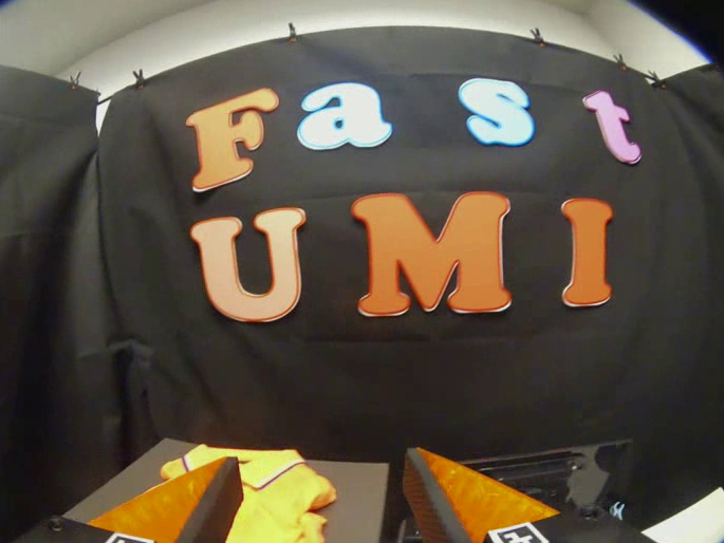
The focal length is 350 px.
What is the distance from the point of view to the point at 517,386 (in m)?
0.824

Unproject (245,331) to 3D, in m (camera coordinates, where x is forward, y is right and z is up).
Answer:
(0.908, -0.322, -0.185)

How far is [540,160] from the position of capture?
0.791 meters

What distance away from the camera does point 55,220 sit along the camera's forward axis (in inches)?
27.54

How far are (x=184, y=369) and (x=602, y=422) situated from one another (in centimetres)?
135.7

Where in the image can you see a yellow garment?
(267, 536)

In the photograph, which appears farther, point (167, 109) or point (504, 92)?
point (167, 109)

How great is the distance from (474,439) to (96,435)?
1124 millimetres

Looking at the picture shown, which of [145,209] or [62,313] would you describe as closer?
[62,313]

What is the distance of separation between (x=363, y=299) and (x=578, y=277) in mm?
582

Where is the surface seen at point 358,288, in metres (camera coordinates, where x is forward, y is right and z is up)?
(0.854, -0.007, -0.049)

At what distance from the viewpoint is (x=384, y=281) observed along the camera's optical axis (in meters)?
0.843

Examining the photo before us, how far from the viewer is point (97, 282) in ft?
2.645

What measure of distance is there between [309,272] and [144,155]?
2.314 feet

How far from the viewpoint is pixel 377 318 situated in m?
0.855

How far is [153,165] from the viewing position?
90.3 cm

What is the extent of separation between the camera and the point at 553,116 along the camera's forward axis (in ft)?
2.561
